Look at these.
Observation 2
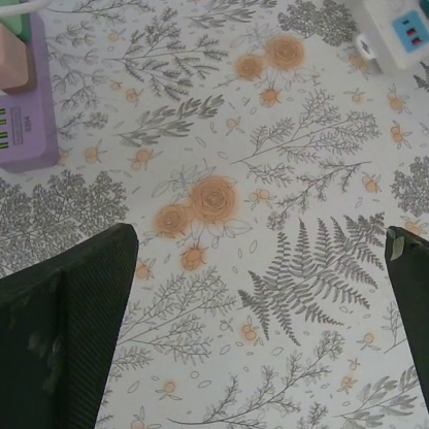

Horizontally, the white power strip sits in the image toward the right.
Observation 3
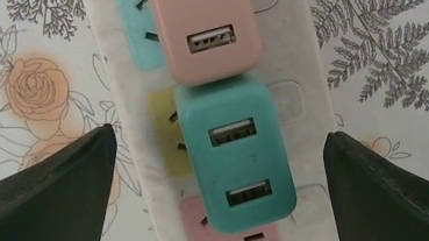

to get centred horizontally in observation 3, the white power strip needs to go left.
